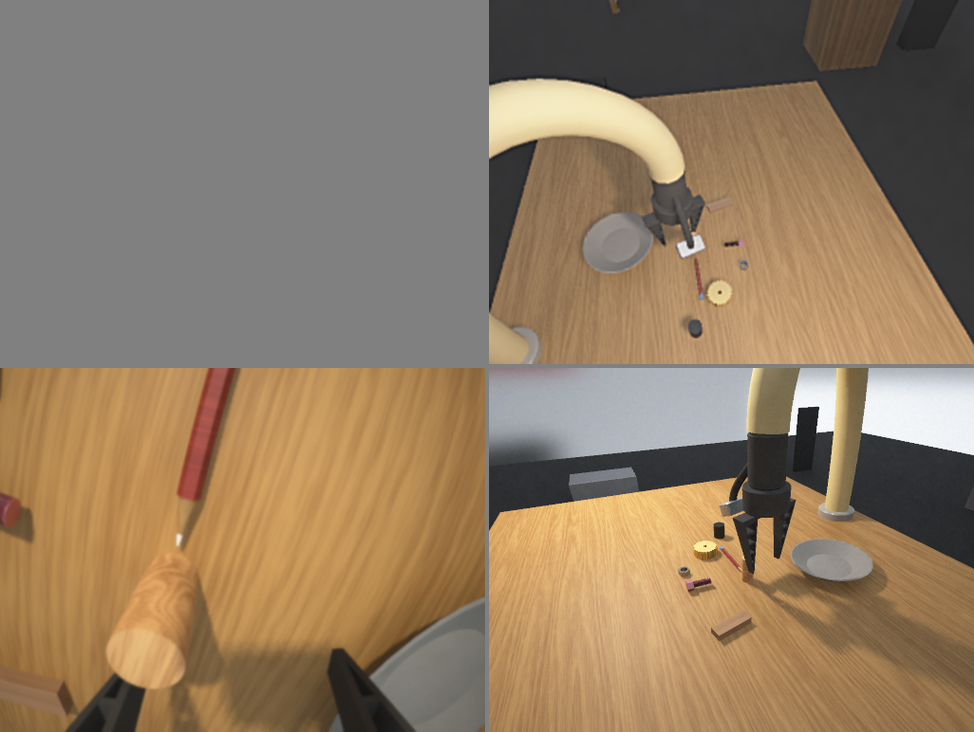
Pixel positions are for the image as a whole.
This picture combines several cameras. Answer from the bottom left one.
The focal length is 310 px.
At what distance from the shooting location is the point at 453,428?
98 millimetres

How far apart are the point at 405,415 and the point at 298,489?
52 millimetres

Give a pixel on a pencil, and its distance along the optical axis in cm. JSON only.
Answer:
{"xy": [201, 444], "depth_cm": 9.2}

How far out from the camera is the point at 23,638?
0.419 ft

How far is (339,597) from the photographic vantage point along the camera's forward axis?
0.409 ft

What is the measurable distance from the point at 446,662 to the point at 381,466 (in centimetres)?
12.2

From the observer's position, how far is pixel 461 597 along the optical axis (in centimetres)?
13.0

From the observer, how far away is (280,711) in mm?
151

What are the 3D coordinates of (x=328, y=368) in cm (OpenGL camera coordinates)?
(3.0, 6.2, -9.0)

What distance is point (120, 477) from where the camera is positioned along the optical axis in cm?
10.2

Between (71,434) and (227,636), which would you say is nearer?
(71,434)

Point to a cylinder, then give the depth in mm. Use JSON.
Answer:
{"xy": [156, 624], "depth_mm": 73}

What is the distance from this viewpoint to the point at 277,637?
5.15 inches

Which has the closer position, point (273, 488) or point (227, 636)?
point (273, 488)

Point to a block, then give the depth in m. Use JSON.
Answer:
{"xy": [26, 689], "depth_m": 0.128}

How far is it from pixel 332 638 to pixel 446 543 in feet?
0.223

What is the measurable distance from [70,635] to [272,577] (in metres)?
0.099

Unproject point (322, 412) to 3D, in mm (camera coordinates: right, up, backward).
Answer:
(28, 47, -96)

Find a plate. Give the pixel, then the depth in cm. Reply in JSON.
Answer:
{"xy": [461, 665], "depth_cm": 14.5}

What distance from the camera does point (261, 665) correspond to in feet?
0.449

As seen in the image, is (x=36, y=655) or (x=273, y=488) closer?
(x=273, y=488)
